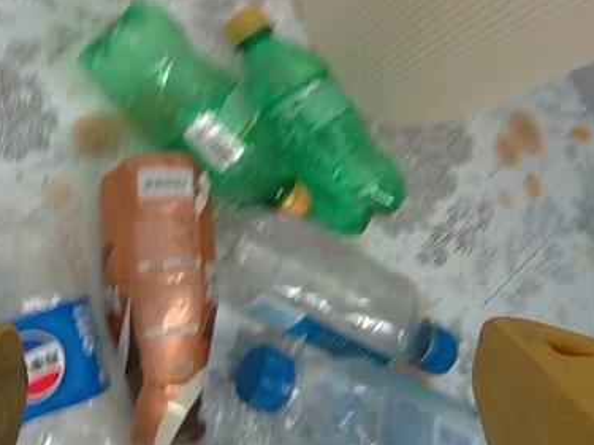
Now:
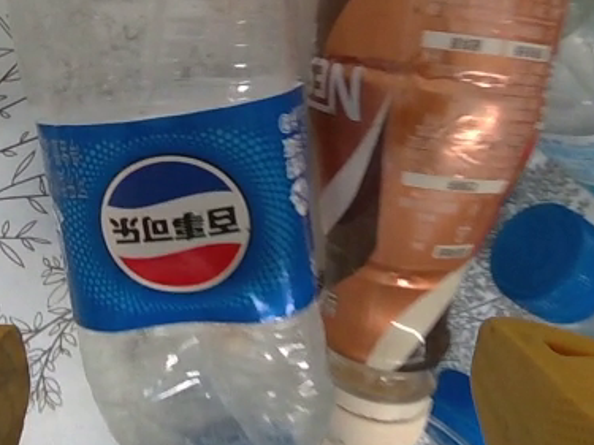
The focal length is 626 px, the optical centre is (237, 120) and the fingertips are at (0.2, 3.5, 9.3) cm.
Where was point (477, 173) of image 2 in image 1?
[181, 324]
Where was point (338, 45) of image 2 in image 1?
[108, 276]
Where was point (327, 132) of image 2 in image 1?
[111, 319]
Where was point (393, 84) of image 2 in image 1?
[130, 289]
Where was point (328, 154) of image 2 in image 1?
[113, 330]
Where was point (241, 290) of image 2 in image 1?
[65, 391]
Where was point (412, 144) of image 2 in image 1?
[145, 316]
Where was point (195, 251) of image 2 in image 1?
[42, 374]
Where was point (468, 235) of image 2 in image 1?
[187, 356]
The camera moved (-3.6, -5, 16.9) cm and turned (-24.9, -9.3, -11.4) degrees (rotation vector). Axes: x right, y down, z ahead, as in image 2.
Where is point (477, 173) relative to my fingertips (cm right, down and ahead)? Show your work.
In image 1: (181, 324)
Lens distortion: small
With the camera's turn undone = (181, 324) rotated by (24.9, 9.3, 11.4) degrees = (273, 41)
Parallax in x = 273 - 477 = -204 px
Pixels from centre = 273 - 237 = 36 px
Depth = (focal length * move right - pixels from centre * move ahead) / parallax = (626 * (-3.6) - 36 * 16.9) / (-204) = (-2253.6 - 608.4) / (-204) = -2862 / (-204) = 14.0 cm
Right of the camera = (x - centre x) * depth / focal length = (477 - 237) * 14.0 / 626 = 5.4 cm
Down from the camera = (y - centre y) * depth / focal length = (173 - 120) * 14.0 / 626 = 1.2 cm
Offset = (right, down, depth) - fingertips = (5.4, 1.2, 14.0) - (0.2, 3.5, 9.3) = (5.2, -2.3, 4.7) cm
Between the fingers? no
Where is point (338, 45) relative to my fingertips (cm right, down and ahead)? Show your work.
In image 1: (108, 276)
Lens distortion: small
With the camera's turn undone = (108, 276) rotated by (24.9, 9.3, 11.4) degrees = (212, -18)
Parallax in x = 212 - 338 = -126 px
Pixels from centre = 212 - 237 = -25 px
Depth = (focal length * move right - pixels from centre * move ahead) / parallax = (626 * (-3.6) - (-25) * 16.9) / (-126) = (-2253.6 - (-422.5)) / (-126) = -1831.1 / (-126) = 14.5 cm
Right of the camera = (x - centre x) * depth / focal length = (338 - 237) * 14.5 / 626 = 2.3 cm
Down from the camera = (y - centre y) * depth / focal length = (45 - 120) * 14.5 / 626 = -1.7 cm
Offset = (right, down, depth) - fingertips = (2.3, -1.7, 14.5) - (0.2, 3.5, 9.3) = (2.1, -5.2, 5.2) cm
Between the fingers? no
